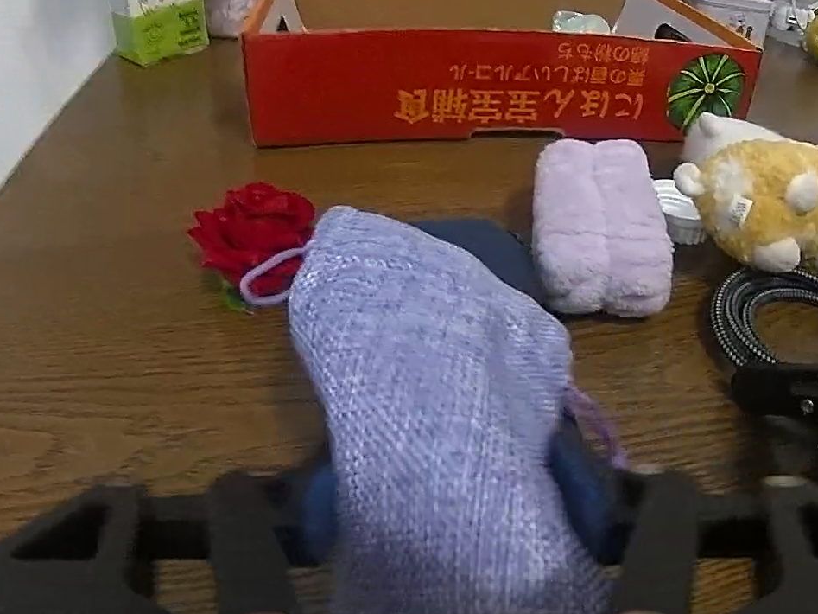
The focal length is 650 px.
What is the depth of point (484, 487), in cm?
12.0
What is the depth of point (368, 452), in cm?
12.6
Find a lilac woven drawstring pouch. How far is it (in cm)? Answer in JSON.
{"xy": [440, 374], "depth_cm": 13.9}
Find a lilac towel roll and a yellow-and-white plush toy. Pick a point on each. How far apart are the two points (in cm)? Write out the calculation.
Lilac towel roll: at (602, 249), depth ~ 23.7 cm
Yellow-and-white plush toy: at (780, 202), depth ~ 24.3 cm
Difference in the image plane ~ 8.3 cm
Depth difference = 24.3 - 23.7 = 0.6 cm
Total distance = sqrt(difference in the image plane**2 + depth difference**2) = sqrt(8.3**2 + 0.6**2) = 8.3 cm
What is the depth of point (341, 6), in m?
0.53
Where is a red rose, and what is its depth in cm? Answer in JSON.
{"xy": [256, 221], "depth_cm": 24.9}
